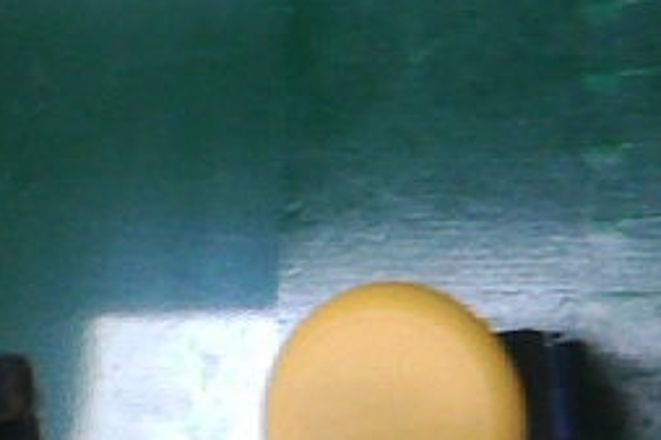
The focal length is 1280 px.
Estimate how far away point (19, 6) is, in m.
0.293
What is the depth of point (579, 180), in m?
0.249
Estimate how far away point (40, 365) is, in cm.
27.0
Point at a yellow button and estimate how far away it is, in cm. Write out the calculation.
Position in the image: (396, 402)
Endpoints: (266, 425), (524, 425)
Apparent span = 524 - 266 = 258 px
Physical span ≈ 3.8 cm
Depth = focal length × physical span / apparent span = 1280 × 3.8 / 258 = 18.9 cm
